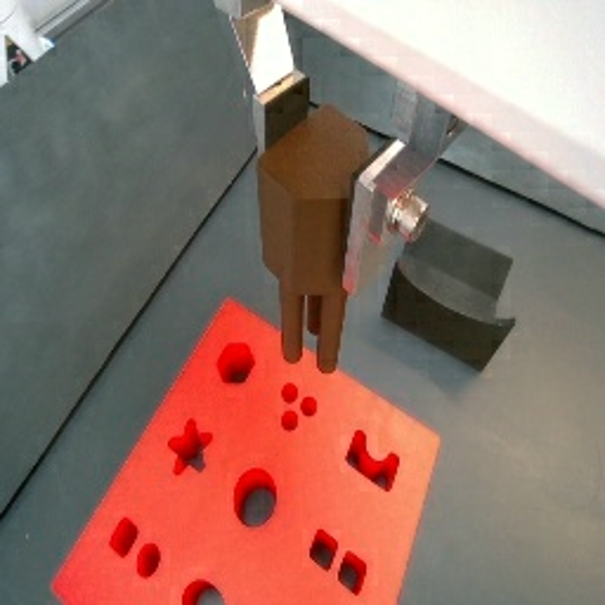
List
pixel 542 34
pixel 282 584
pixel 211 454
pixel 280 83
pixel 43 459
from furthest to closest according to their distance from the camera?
pixel 43 459
pixel 211 454
pixel 282 584
pixel 280 83
pixel 542 34

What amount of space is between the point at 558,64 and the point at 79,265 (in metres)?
0.426

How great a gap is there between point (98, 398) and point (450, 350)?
0.385 m

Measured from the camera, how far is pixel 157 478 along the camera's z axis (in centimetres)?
30.9

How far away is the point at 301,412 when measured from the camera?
0.334m

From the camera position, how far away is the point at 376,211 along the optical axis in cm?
10.8

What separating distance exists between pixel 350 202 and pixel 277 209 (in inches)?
1.18

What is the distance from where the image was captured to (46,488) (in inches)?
13.87

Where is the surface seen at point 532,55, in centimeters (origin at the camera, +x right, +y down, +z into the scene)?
(4.1, -3.2, 6.3)

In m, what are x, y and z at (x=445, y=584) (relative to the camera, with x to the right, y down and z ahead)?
(0.131, 0.183, 0.320)

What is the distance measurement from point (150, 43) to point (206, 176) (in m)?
0.133

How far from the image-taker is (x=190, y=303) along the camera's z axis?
44.1cm

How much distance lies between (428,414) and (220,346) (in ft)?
0.724

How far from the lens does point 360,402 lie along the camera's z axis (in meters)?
0.338

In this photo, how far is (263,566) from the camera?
28.1cm

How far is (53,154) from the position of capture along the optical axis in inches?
14.85

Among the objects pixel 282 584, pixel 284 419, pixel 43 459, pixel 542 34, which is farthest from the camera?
pixel 43 459

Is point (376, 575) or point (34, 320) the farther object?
point (34, 320)

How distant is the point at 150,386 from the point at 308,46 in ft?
1.496

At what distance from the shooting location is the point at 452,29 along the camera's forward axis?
0.225ft

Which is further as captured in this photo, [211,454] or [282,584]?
[211,454]

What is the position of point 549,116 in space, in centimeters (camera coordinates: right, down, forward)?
(4.3, -2.4, 6.2)
